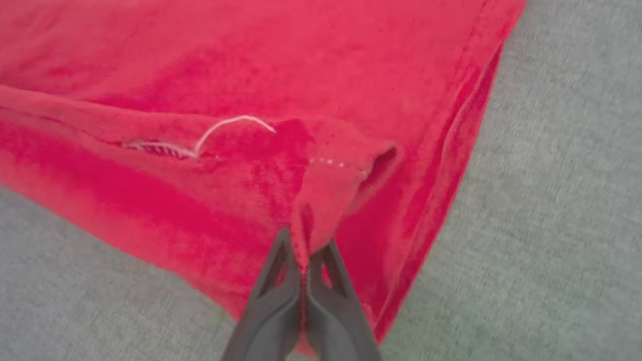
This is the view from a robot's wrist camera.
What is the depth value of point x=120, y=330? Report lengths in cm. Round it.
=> 15 cm.
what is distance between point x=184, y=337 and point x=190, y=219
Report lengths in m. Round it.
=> 0.04 m.
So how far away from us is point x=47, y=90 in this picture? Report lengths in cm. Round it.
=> 17 cm.
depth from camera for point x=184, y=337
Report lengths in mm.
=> 145 mm.
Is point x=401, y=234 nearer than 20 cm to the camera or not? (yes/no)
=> Yes.
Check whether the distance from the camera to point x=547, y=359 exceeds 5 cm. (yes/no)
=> Yes.
